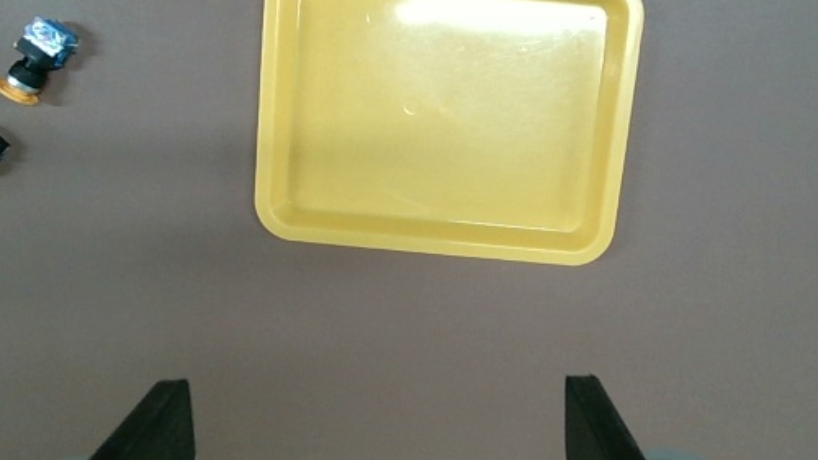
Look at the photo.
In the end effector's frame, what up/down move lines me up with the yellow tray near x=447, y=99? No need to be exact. 6 centimetres up
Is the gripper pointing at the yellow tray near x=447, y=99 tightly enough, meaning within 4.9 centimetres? No
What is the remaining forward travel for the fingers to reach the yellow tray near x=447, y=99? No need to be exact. 44 centimetres
